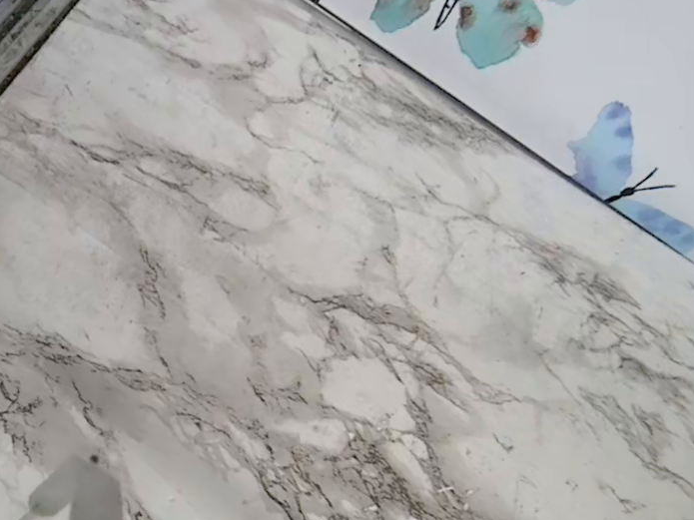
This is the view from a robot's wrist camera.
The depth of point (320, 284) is 42.2 cm.
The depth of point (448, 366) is 44.1 cm.
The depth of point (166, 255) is 37.7 cm.
